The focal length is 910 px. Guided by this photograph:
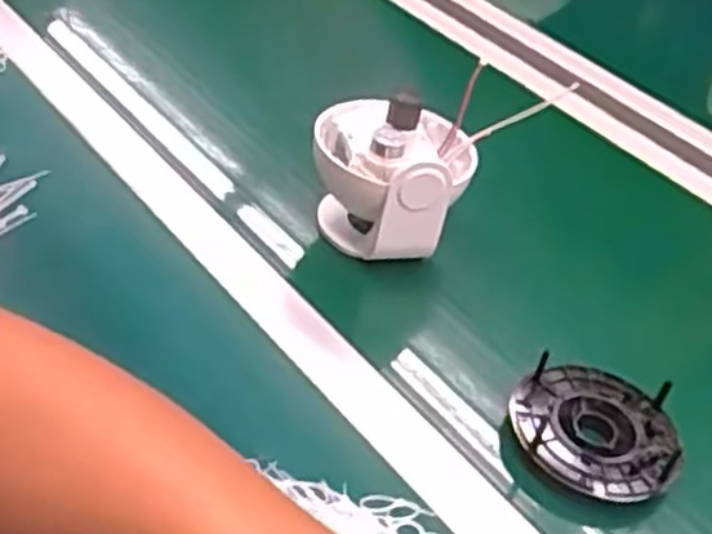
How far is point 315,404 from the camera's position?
54.8 cm

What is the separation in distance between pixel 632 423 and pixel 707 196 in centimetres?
33.7

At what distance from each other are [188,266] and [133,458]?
0.32 m

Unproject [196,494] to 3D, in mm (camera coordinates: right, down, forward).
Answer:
(-54, 78, 310)

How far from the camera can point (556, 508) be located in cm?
54.2

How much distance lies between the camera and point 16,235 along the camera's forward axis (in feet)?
2.08

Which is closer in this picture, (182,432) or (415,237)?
(182,432)

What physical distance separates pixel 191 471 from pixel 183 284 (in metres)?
0.31

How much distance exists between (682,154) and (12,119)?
604mm

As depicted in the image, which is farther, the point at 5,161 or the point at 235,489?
the point at 5,161

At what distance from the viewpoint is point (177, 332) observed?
583 mm

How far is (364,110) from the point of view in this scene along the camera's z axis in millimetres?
682

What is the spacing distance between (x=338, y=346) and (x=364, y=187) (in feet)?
0.36

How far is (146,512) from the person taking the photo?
304 millimetres

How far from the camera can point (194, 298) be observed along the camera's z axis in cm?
60.1

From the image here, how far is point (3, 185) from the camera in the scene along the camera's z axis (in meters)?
0.66

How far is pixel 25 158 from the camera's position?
2.277 ft

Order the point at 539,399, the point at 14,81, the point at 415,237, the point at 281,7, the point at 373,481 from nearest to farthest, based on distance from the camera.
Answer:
the point at 373,481
the point at 539,399
the point at 415,237
the point at 14,81
the point at 281,7

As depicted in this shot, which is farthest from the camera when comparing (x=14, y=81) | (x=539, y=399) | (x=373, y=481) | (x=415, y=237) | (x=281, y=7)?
(x=281, y=7)

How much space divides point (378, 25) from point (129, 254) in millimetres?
524

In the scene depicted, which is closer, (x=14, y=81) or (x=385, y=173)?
(x=385, y=173)

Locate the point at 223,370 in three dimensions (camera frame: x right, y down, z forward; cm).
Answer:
(-8.2, 6.4, 56.4)

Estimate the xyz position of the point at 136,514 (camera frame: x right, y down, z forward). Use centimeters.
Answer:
(-7.4, 8.3, 30.4)
